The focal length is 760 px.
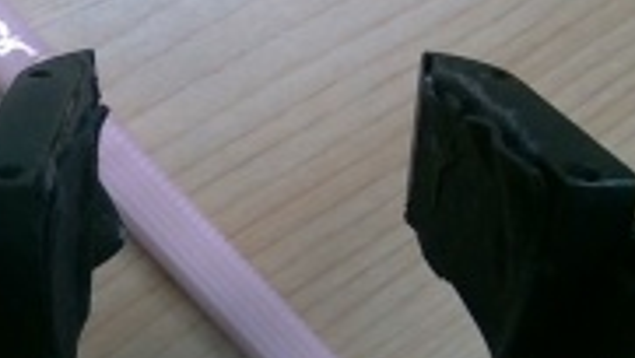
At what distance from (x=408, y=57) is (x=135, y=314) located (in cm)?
8.0

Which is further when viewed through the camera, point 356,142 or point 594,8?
point 594,8

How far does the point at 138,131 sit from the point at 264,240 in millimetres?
33

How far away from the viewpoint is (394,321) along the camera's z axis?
0.164 meters

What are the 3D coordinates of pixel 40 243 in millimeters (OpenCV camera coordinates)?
(-27, 6, 72)

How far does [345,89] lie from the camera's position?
0.165 meters

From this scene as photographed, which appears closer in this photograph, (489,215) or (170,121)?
(489,215)

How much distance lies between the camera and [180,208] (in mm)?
145

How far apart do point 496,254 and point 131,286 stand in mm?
79

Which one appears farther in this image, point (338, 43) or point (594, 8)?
point (594, 8)

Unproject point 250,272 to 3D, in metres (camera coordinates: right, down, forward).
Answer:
(-0.013, 0.018, 0.150)

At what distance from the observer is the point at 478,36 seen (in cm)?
17.9

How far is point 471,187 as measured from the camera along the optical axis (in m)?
0.093

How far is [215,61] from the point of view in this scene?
0.154 m

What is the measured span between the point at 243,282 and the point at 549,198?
81 mm

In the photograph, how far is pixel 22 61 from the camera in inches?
5.37

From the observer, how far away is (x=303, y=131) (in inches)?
6.31

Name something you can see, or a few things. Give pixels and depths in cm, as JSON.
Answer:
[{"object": "toothbrush handle", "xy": [142, 208], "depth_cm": 14.2}]
